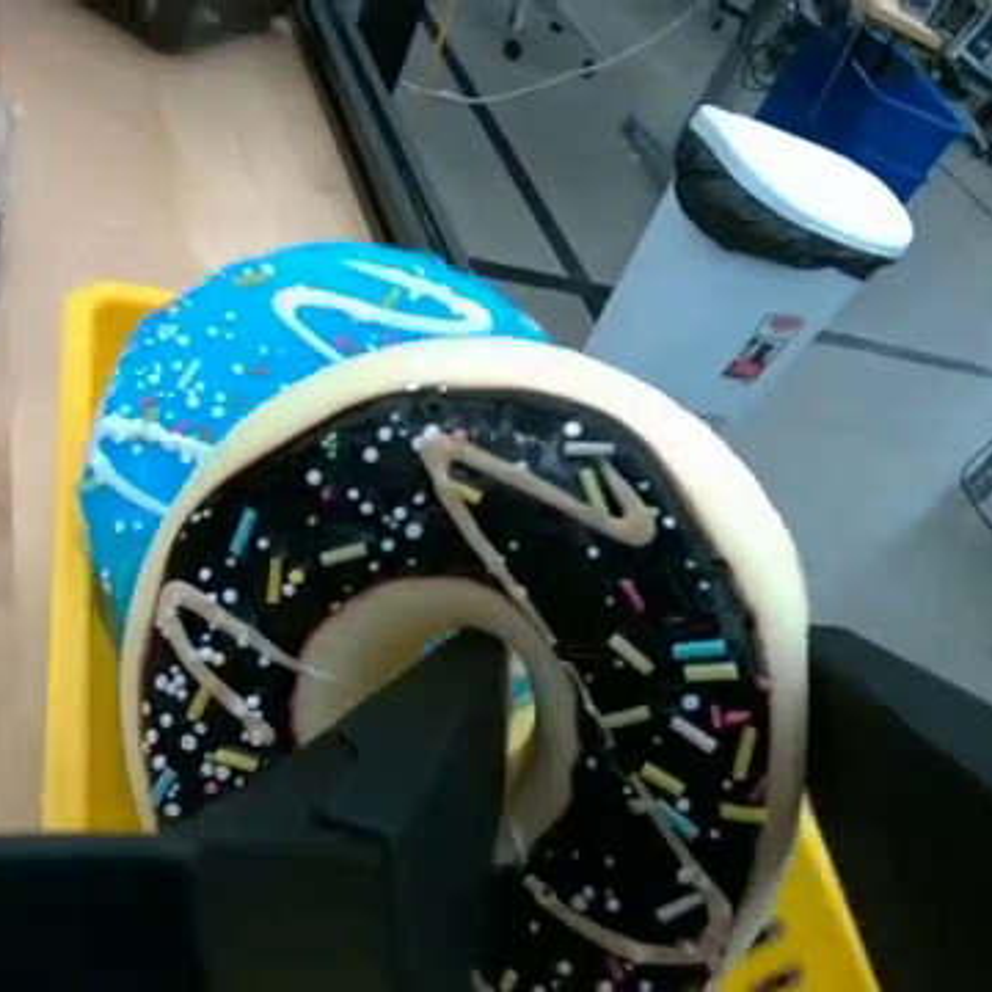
Q: Hey, quick one: is the blue-frosted donut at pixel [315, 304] or the doughnut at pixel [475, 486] farther from the gripper's fingertips?
A) the blue-frosted donut B) the doughnut
A: A)
Q: Tell me whether the doughnut has to head closer to the camera or farther from the camera to reach the yellow basket at pixel [100, 312].
A) farther B) closer
A: A)
Q: So in this frame, is the gripper off to the right or the left of the yellow basket at pixel [100, 312]?
A) left B) right
A: B)
Q: which way does the yellow basket at pixel [100, 312] move in the image to get to the doughnut, up or down?
A) down B) up
A: A)
